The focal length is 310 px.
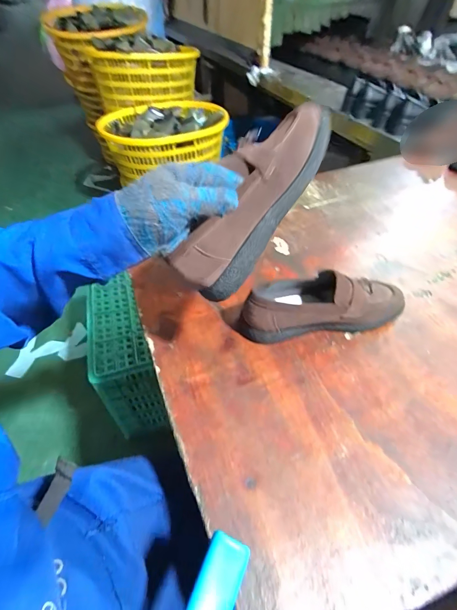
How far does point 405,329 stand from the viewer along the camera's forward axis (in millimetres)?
472

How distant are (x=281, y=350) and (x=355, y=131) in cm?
98.5

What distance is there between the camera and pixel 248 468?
1.129 ft

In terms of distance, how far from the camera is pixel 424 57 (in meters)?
1.588

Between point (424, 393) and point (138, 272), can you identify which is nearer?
point (424, 393)

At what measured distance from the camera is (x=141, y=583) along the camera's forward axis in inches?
12.22

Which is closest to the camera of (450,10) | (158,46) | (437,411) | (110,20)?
(437,411)

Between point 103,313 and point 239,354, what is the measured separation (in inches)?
23.09

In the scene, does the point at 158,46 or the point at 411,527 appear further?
the point at 158,46

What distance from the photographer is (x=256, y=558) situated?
0.956ft

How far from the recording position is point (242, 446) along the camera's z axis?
1.176ft

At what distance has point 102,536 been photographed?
343 mm

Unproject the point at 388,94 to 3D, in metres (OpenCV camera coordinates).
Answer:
(0.500, -0.654, 0.955)

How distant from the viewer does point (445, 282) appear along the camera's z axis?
538mm

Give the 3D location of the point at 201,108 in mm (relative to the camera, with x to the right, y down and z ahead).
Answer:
(-137, -991, 1549)

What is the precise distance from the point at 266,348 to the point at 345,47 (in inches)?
76.39

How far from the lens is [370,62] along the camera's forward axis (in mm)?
1529

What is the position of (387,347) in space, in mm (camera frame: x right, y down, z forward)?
(234, 62, 450)

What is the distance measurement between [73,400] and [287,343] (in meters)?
0.988

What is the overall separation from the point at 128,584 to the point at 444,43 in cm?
237.3

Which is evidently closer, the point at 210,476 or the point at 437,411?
the point at 210,476

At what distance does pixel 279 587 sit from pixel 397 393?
256 millimetres

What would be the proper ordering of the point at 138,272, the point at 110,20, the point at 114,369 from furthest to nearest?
the point at 110,20, the point at 114,369, the point at 138,272
